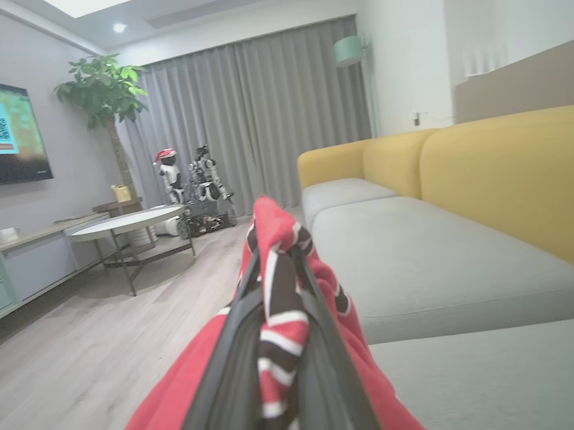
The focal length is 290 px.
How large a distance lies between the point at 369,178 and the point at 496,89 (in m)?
1.338

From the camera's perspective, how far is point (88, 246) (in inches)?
88.06

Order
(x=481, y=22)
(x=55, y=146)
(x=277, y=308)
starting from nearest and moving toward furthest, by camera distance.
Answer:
(x=277, y=308), (x=481, y=22), (x=55, y=146)

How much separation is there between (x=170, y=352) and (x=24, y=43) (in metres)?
2.934

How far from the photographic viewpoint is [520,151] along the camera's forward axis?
0.852 meters

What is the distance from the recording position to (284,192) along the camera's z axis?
12.658ft

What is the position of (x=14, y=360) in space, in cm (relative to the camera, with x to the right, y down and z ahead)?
(-132.5, 70.8, 128.4)

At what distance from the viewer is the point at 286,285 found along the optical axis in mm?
82

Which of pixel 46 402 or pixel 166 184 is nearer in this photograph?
pixel 46 402

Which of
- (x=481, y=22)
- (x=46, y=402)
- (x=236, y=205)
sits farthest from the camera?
(x=236, y=205)

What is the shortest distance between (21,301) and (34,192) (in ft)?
3.370

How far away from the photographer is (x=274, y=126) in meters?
3.704

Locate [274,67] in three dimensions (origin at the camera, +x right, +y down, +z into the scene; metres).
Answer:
(-0.149, -1.779, 3.579)

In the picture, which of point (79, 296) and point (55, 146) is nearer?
point (79, 296)

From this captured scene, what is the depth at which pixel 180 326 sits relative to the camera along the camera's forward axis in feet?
4.451

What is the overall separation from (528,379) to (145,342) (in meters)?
1.365

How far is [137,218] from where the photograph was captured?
2064mm

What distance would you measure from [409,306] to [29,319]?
227.1cm

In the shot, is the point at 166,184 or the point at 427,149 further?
the point at 166,184

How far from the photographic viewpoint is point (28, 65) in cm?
236.2

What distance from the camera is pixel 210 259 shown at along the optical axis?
229.6cm

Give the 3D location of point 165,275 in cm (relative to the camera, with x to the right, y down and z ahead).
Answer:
(-91.2, 45.1, 213.5)

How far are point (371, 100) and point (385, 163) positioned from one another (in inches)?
62.73
